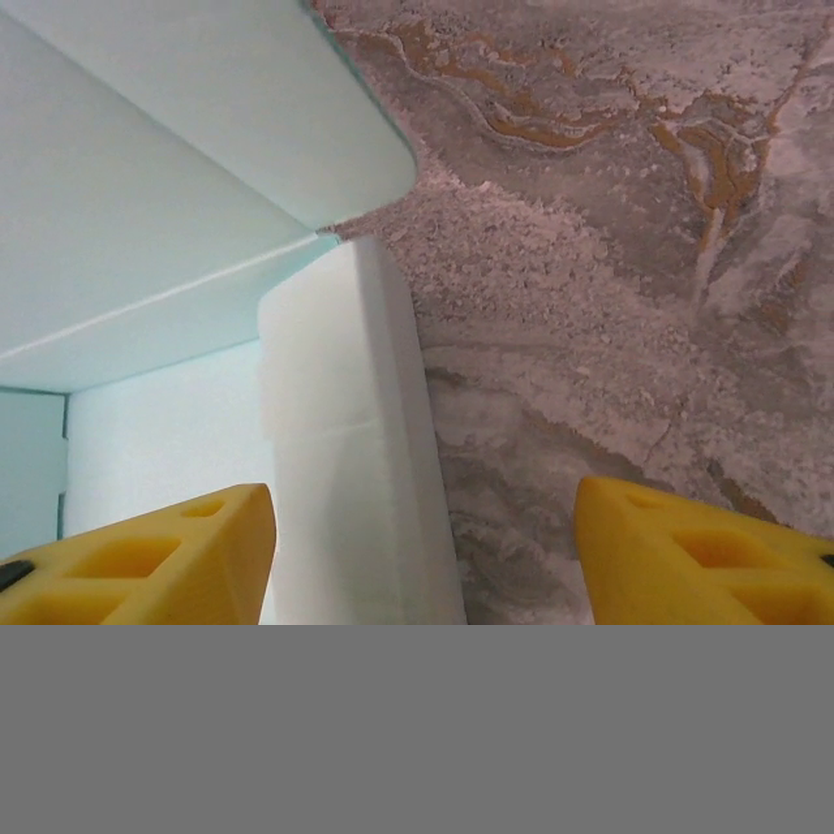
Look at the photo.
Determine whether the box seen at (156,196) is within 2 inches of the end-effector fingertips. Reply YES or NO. NO
